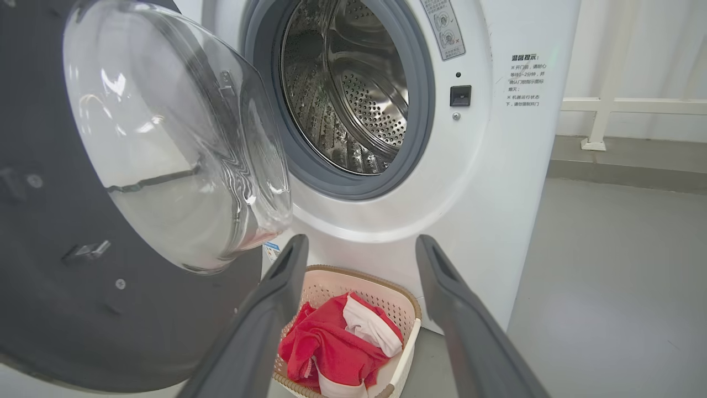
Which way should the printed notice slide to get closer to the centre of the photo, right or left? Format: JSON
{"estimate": "left"}
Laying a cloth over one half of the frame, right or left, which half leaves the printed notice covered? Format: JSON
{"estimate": "right"}
